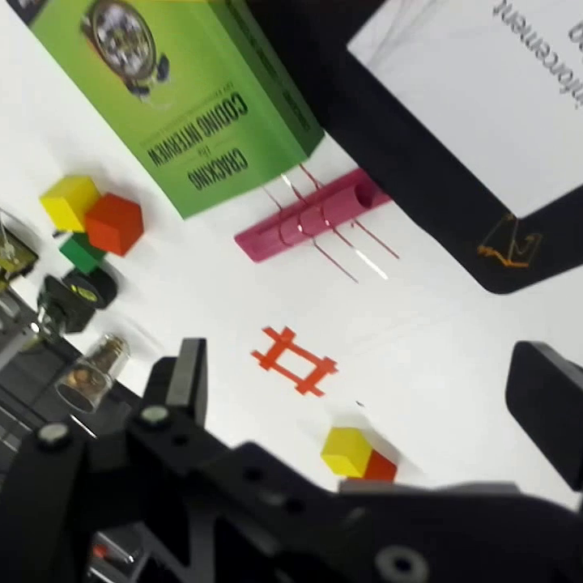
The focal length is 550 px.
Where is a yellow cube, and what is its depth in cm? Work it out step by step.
Pixel: (70, 199)
Edges: (51, 218), (98, 190)
Size in pixels = √((98 - 51)² + (218 - 190)²) = 55 px
Real size ≈ 7.0 cm
Depth = focal length × real size / size in pixels = 550 × 7.0 / 55 = 70.0 cm
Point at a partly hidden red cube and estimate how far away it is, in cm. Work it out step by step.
Pixel: (112, 215)
Edges: (86, 213), (140, 234)
Size in pixels = √((140 - 86)² + (234 - 213)²) = 58 px
Real size ≈ 7.1 cm
Depth = focal length × real size / size in pixels = 550 × 7.1 / 58 = 67.3 cm
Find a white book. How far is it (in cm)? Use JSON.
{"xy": [548, 83], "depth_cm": 38.3}
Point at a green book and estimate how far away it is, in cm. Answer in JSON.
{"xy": [170, 61], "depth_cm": 45.9}
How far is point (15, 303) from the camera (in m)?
1.040
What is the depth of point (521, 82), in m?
0.367
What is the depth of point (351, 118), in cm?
47.8
